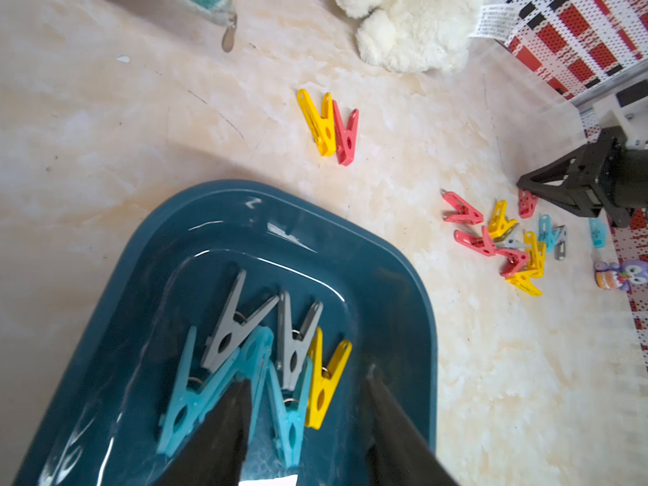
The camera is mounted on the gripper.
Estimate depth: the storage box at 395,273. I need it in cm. It's roughly 16.9 cm from the lens.
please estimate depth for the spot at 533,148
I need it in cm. Depth: 47.0 cm.
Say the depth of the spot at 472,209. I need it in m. The spot at 472,209 sits about 0.313 m away.
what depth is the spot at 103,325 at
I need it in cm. Approximately 8.5 cm.
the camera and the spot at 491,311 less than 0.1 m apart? Nope
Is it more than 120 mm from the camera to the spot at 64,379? Nope
